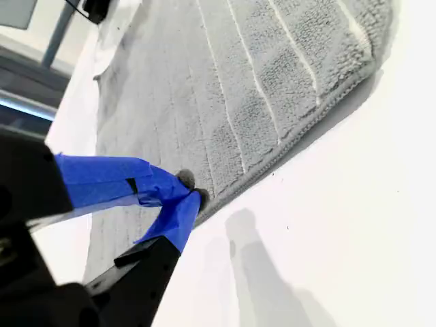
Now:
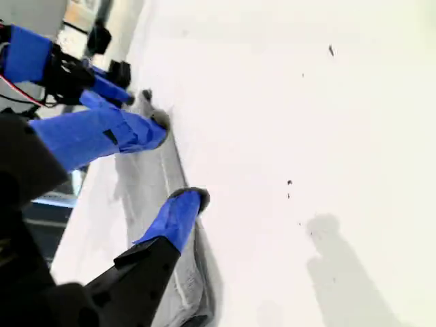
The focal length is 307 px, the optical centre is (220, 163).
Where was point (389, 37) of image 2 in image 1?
out of view
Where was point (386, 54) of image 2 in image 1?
out of view
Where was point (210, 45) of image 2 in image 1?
out of view
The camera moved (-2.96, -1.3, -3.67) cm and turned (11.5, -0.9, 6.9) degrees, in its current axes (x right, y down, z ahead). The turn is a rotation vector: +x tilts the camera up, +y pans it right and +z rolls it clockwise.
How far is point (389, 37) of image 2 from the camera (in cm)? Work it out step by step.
In image 1: out of view, so can't triangulate
Depth by eye: about 19.3 cm
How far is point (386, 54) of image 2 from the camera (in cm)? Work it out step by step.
In image 1: out of view, so can't triangulate
Depth by eye: about 19.1 cm
